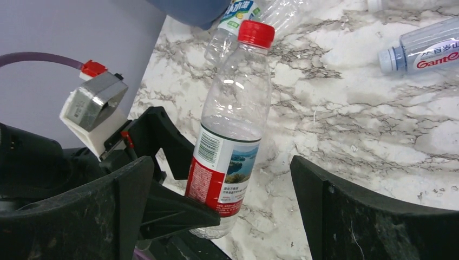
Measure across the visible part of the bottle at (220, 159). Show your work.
Actual size: about 22.5 cm
Endpoints: (198, 236), (262, 23)
Size in pixels = sqrt((262 - 198)^2 + (236 - 23)^2) = 222 px
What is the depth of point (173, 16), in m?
0.54
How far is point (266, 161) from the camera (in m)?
0.43
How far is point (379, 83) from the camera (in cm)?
35.3
